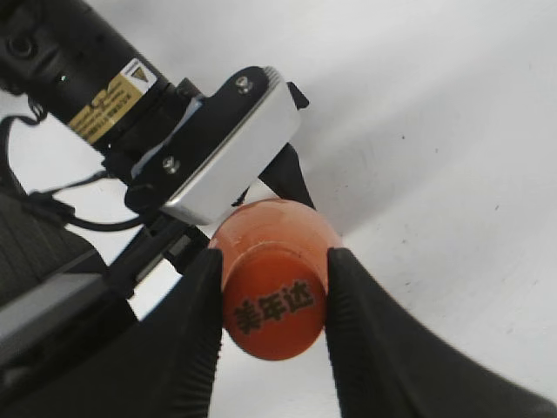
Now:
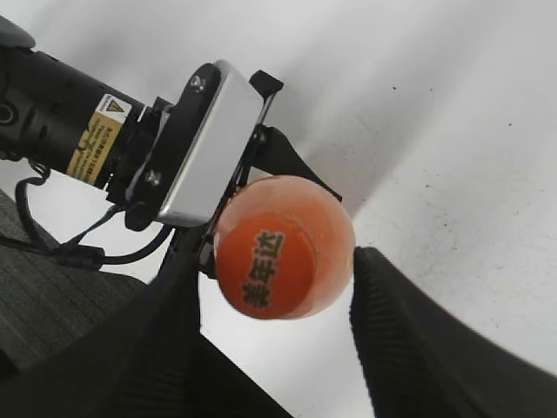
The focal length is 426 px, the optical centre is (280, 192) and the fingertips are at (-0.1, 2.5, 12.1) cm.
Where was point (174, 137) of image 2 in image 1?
[204, 130]
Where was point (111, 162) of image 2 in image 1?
[119, 129]
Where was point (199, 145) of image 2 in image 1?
[228, 148]
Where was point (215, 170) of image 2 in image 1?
[234, 177]
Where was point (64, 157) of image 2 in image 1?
[71, 108]
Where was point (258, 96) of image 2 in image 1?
[297, 116]
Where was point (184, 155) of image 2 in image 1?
[210, 152]
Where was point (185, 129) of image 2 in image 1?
[218, 126]
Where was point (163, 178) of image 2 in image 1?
[181, 168]
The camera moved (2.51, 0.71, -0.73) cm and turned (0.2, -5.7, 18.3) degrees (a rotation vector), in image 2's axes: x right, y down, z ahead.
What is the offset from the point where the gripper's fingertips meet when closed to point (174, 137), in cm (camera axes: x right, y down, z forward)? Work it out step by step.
Same point in image 1: (204, 130)
Lens distortion: small
Without the rotation = (204, 130) rotated by (-0.2, 5.7, -18.3) degrees = (231, 152)
Parallax in x = 231 - 174 = 57 px
Pixels from centre = 231 - 280 = -49 px
Depth = (focal length * move right - pixels from centre * move ahead) / parallax = (426 * 2.51 - (-49) * (-0.73)) / 57 = (1069.26 - 35.77) / 57 = 1033.49 / 57 = 18.1 cm
Right of the camera = (x - centre x) * depth / focal length = (174 - 280) * 18.1 / 426 = -4.5 cm
Down from the camera = (y - centre y) * depth / focal length = (137 - 192) * 18.1 / 426 = -2.3 cm
From the fingertips = (right, down, depth) - fingertips = (-4.5, -2.3, 18.1) - (-0.1, 2.5, 12.1) = (-4.4, -4.8, 6.0) cm
Is that point where the fingertips would close? no
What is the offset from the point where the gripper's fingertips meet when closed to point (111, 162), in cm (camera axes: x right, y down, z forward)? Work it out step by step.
Same point in image 1: (119, 129)
Lens distortion: small
Without the rotation = (119, 129) rotated by (-0.2, 5.7, -18.3) degrees = (154, 178)
Parallax in x = 154 - 111 = 43 px
Pixels from centre = 154 - 280 = -126 px
Depth = (focal length * move right - pixels from centre * move ahead) / parallax = (426 * 2.51 - (-126) * (-0.73)) / 43 = (1069.26 - 91.98) / 43 = 977.28 / 43 = 22.7 cm
Right of the camera = (x - centre x) * depth / focal length = (111 - 280) * 22.7 / 426 = -9.0 cm
Down from the camera = (y - centre y) * depth / focal length = (162 - 192) * 22.7 / 426 = -1.6 cm
From the fingertips = (right, down, depth) - fingertips = (-9.0, -1.6, 22.7) - (-0.1, 2.5, 12.1) = (-8.9, -4.1, 10.6) cm
Is that point where the fingertips would close? no
